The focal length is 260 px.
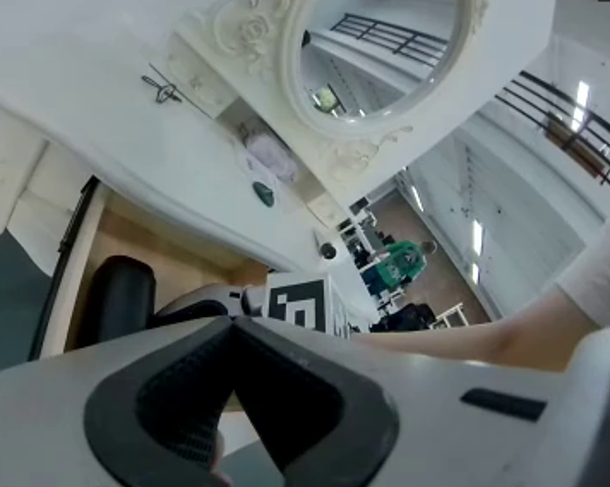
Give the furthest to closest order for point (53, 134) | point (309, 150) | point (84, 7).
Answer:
point (309, 150), point (84, 7), point (53, 134)

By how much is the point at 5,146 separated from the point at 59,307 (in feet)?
0.58

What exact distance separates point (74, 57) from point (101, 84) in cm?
5.4

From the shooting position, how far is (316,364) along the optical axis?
0.08m

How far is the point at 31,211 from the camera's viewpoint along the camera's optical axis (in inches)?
7.98

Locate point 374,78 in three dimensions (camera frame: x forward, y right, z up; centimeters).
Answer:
(385.1, 128.9, 263.6)

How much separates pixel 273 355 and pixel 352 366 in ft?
0.08

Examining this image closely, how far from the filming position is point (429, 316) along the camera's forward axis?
3.61 metres

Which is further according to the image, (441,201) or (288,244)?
(441,201)

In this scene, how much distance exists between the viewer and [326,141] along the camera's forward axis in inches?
29.77

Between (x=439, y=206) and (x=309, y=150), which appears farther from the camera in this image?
(x=439, y=206)

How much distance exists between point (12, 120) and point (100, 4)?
0.46 metres

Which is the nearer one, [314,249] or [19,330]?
[19,330]

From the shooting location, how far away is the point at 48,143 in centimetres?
16.9

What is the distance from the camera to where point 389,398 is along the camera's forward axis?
6.2cm

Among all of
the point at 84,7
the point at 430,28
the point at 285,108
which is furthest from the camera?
the point at 430,28

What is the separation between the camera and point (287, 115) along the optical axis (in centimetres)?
63.8

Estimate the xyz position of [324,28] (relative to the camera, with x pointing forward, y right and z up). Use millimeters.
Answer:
(4657, 733, 4633)

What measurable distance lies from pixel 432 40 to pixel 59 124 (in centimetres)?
550.9

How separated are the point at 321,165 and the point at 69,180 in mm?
717

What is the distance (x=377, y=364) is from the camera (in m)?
0.08

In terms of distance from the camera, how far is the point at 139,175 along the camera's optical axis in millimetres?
200

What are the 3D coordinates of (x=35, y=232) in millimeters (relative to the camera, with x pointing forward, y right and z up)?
(215, -335, -2)
